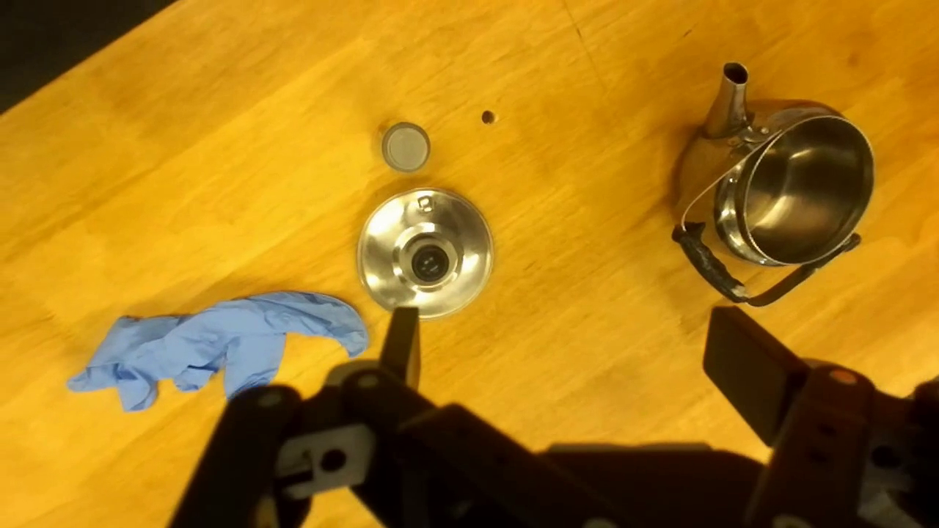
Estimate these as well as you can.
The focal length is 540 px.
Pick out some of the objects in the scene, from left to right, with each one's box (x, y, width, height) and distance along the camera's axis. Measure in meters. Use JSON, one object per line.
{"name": "blue rubber glove", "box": [67, 291, 301, 120], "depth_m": 0.370}
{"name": "silver kettle lid", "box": [357, 188, 136, 131], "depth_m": 0.353}
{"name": "small gray cap", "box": [381, 122, 49, 50], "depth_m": 0.302}
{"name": "metal kettle", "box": [673, 63, 201, 243], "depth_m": 0.404}

